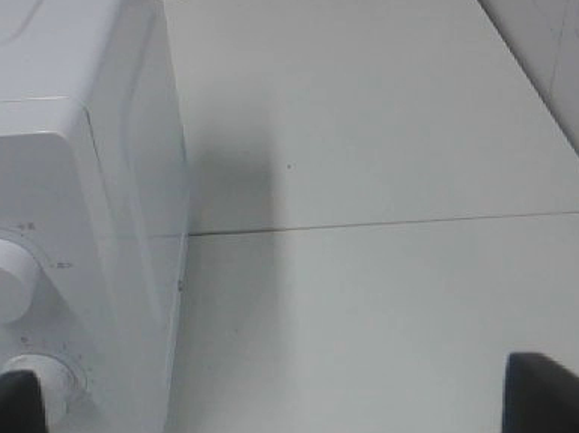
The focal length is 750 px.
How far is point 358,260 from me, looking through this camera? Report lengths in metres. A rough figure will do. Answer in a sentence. It's roughly 0.52 m from the lens.
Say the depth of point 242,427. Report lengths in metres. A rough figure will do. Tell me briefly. Depth: 0.41 m.
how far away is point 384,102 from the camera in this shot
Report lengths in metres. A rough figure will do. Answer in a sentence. It's roughly 0.69 m from the lens.
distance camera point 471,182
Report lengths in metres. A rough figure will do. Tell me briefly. Depth: 0.59 m.
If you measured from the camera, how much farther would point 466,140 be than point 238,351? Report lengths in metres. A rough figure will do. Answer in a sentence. My estimate is 0.18 m.
